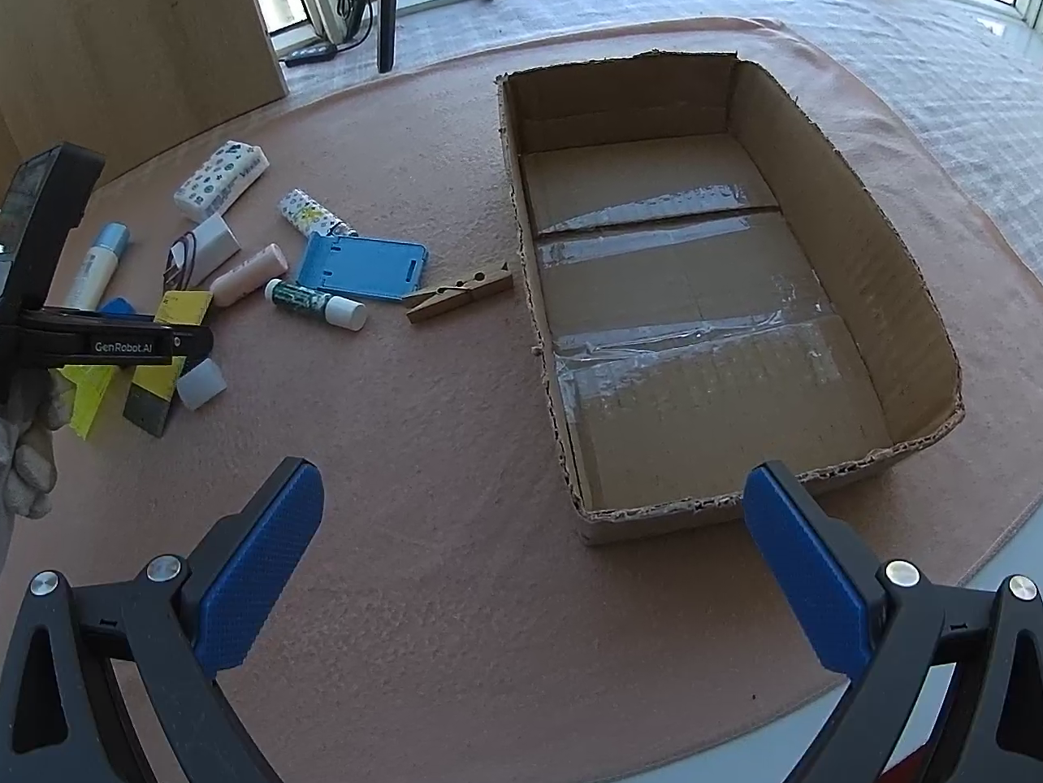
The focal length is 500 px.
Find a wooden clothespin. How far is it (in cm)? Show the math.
Position in the image: (481, 284)
Endpoints: (406, 310), (511, 274)
Size in pixels = sqrt((511 - 406)^2 + (310 - 274)^2) = 111 px
Real size: about 5.8 cm
Depth = focal length * real size / size in pixels = 500 * 5.8 / 111 = 26.1 cm
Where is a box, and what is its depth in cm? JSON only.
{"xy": [729, 309], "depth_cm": 24.4}
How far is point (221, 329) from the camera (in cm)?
27.7
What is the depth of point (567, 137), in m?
0.317
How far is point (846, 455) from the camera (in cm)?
19.1
